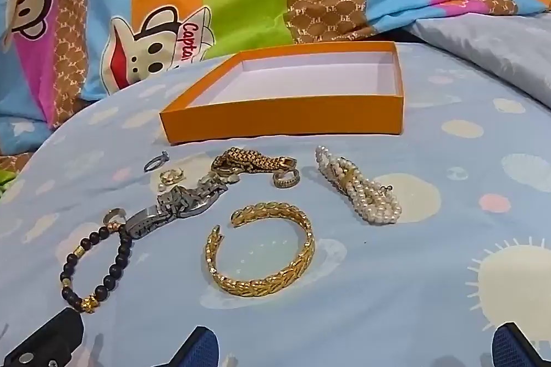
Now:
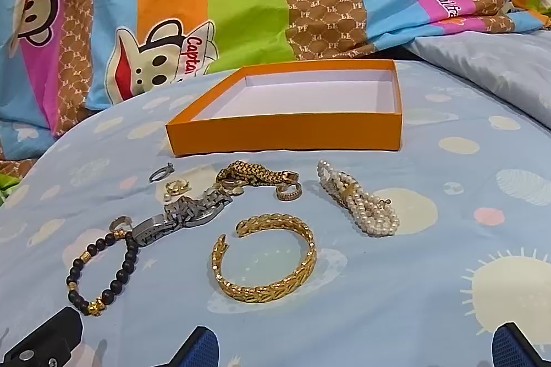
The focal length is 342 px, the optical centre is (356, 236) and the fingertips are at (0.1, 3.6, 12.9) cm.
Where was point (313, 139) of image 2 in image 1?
[312, 124]
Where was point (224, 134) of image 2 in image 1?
[219, 121]
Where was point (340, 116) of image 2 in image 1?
[339, 98]
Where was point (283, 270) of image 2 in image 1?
[280, 262]
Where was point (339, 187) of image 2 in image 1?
[338, 173]
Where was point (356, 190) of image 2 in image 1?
[355, 177]
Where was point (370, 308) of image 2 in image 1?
[371, 302]
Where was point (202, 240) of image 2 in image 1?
[196, 232]
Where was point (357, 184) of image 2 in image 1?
[357, 170]
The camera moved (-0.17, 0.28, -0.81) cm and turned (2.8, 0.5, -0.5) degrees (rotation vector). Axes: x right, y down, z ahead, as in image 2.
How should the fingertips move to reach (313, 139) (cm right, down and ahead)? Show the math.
Same point in image 1: (312, 124)
Lens distortion: small
Without the rotation = (312, 124) rotated by (-2.8, -0.5, 0.5) degrees = (311, 142)
Disparity in y = 142 - 139 = 3 px, too small to triangulate
Depth by eye ~ 26.1 cm
Right of the camera ~ -3.4 cm
Down from the camera ~ -7.6 cm
Offset = (right, down, depth) - fingertips = (-3.4, -7.6, 26.1) - (0.1, 3.6, 12.9) = (-3.5, -11.2, 13.2) cm
Between the fingers? no
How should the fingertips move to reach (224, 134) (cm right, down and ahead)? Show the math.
Same point in image 1: (219, 121)
Lens distortion: too large to triangulate
Depth by eye ~ 26.1 cm
Right of the camera ~ -11.1 cm
Down from the camera ~ -8.5 cm
Offset = (right, down, depth) - fingertips = (-11.1, -8.5, 26.1) - (0.1, 3.6, 12.9) = (-11.2, -12.1, 13.2) cm
Between the fingers? no
